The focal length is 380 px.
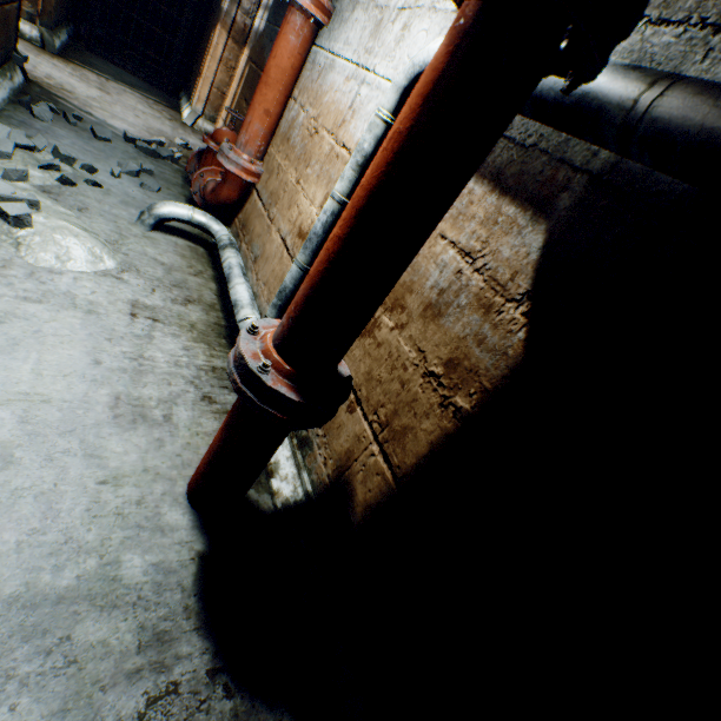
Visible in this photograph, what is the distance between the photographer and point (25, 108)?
308cm

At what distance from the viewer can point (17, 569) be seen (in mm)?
1049

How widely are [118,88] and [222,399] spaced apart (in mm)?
5506

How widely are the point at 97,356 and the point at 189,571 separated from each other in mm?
1050

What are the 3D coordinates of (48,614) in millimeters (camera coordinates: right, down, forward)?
(-843, 687, 1021)

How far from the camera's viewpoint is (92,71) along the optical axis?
4898 mm

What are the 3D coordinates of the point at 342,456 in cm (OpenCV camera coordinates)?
(-7, 38, 149)

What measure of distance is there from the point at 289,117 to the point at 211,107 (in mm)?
4092

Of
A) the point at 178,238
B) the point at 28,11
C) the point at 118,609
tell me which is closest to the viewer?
the point at 118,609

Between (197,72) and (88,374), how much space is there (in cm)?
655

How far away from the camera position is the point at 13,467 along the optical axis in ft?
3.99

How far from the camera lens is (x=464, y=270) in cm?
118

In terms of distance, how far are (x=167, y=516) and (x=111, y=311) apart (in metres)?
1.17

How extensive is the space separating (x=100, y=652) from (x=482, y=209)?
5.46ft

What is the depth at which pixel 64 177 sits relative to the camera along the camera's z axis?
251cm

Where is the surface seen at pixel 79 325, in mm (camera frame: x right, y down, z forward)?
(-1335, -167, 1772)

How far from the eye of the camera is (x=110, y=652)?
104 centimetres

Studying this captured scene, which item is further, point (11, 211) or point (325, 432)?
point (11, 211)

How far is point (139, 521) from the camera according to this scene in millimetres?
1309

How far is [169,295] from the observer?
2317 mm

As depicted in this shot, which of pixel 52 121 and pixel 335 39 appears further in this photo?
pixel 52 121

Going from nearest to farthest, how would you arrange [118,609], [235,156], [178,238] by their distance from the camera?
[118,609] → [235,156] → [178,238]

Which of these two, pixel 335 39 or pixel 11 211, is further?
pixel 335 39
